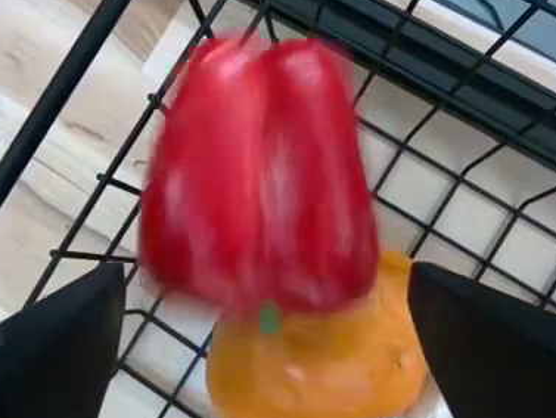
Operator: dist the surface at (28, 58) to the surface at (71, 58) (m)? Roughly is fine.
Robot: Measured in 3D, the distance from the surface at (28, 58) to the surface at (71, 58) is 0.15 m.
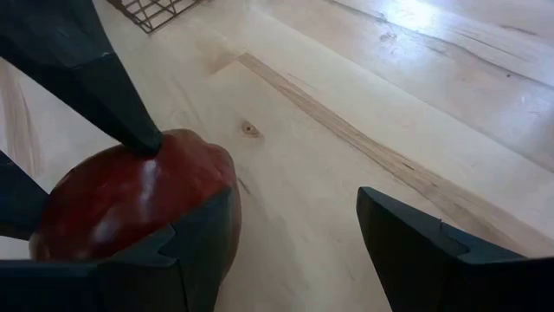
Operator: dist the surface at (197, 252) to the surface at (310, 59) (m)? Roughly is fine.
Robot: Measured in 3D, the distance from the surface at (197, 252) to the surface at (310, 59) is 0.18 m.
